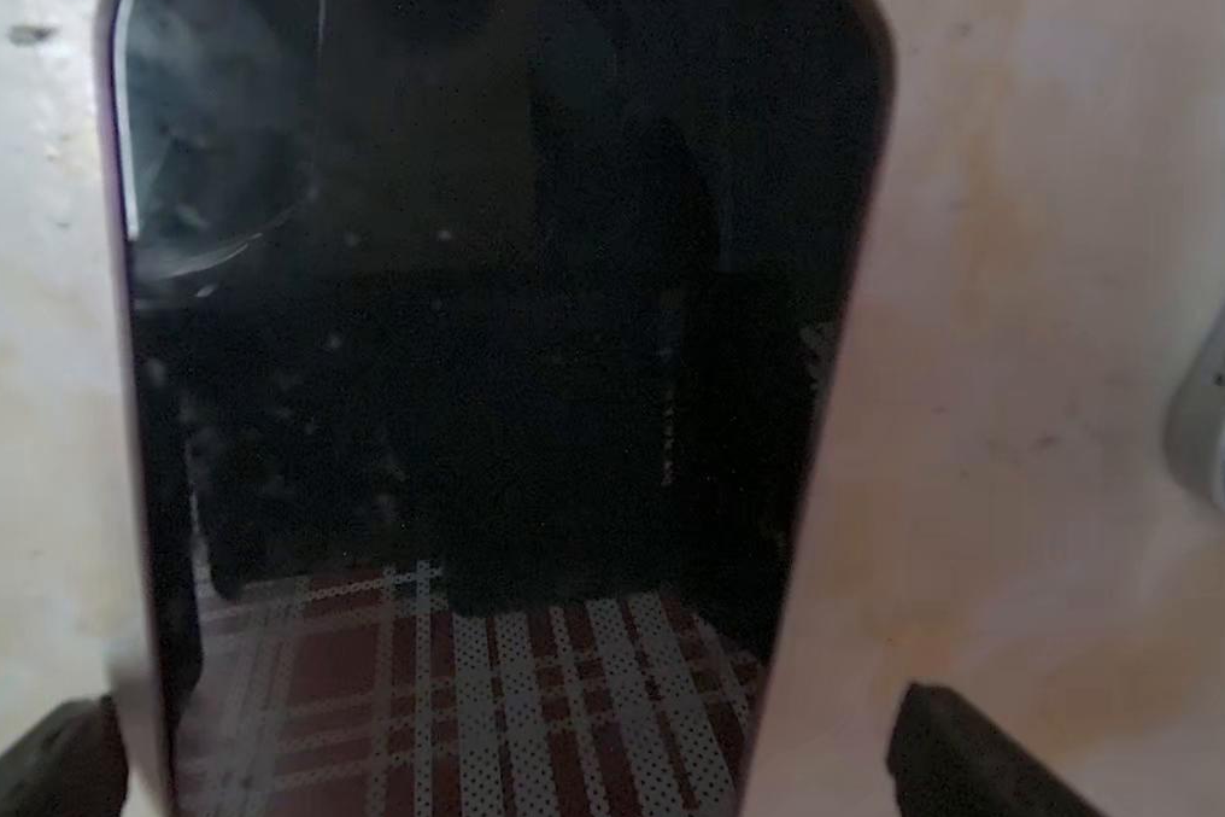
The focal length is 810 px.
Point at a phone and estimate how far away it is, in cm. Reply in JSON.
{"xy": [499, 159], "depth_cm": 8.1}
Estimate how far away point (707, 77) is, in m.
0.080
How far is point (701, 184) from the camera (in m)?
0.084
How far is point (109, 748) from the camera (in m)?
0.097
